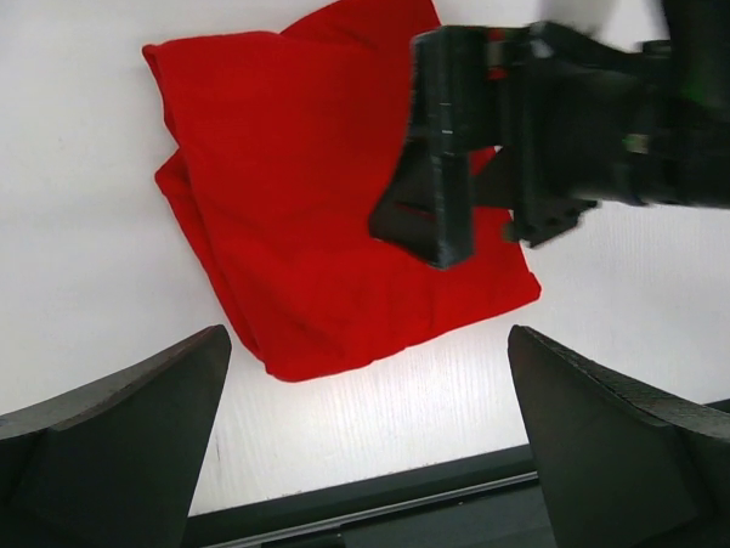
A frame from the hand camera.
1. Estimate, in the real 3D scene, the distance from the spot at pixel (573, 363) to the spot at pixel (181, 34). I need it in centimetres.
34.7 centimetres or so.
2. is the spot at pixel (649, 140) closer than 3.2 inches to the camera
no
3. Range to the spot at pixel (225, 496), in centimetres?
Estimated at 36.4 centimetres.
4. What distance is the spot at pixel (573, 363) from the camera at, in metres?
The depth is 0.104 metres.
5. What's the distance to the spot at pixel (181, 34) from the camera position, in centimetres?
About 33.5 centimetres.
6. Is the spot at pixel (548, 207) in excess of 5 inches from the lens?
yes
